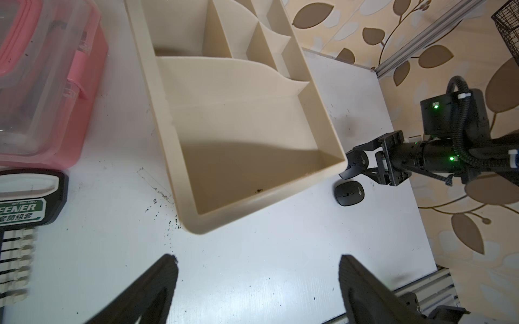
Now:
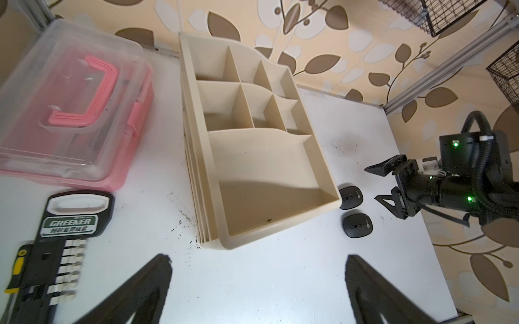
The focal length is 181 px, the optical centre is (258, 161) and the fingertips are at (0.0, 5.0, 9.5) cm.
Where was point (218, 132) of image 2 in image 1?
[175, 60]
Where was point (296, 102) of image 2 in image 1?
[289, 40]
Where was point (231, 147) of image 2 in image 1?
[201, 94]
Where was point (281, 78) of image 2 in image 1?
[269, 9]
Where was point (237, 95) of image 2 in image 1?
[207, 16]
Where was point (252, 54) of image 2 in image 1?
out of view
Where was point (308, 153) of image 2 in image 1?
[304, 107]
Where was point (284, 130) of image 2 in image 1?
[276, 69]
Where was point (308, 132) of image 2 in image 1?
[305, 79]
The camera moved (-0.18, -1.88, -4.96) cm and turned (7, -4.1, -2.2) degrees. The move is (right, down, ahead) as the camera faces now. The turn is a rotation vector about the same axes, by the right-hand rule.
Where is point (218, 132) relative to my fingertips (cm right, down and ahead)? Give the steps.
Match in image 1: (175, 60)
Lens distortion: small
Corrected for the turn = (175, 60) rotated by (-7, 4.1, 2.2) degrees = (198, 87)
Parallax in y = 87 - 132 = -45 px
Pixels from centre = 87 - 161 = -74 px
Depth = (focal length × move down - pixels from centre × move ahead) / parallax = (181 × (-1.88) - (-74) × (-4.96)) / (-45) = (-340.28 - 367.04) / (-45) = -707.32 / (-45) = 15.7 cm
Right of the camera ≈ -3.5 cm
Down from the camera ≈ -2.3 cm
Offset = (right, down, depth) - fingertips = (-3.5, -2.3, 15.7) - (0.0, 5.0, 9.5) = (-3.5, -7.3, 6.2) cm
Would closing now pinch that exact spot? no
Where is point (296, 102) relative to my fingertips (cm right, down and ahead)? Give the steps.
Match in image 1: (289, 40)
Lens distortion: small
Corrected for the turn = (289, 40) rotated by (-7, 4.1, 2.2) degrees = (304, 70)
Parallax in y = 70 - 102 = -32 px
Pixels from centre = 70 - 161 = -91 px
Depth = (focal length × move down - pixels from centre × move ahead) / parallax = (181 × (-1.88) - (-91) × (-4.96)) / (-32) = (-340.28 - 451.36) / (-32) = -791.64 / (-32) = 24.7 cm
Right of the camera ≈ 5.2 cm
Down from the camera ≈ -7.6 cm
Offset = (right, down, depth) - fingertips = (5.2, -7.6, 24.7) - (0.0, 5.0, 9.5) = (5.2, -12.6, 15.2) cm
Would closing now pinch that exact spot? no
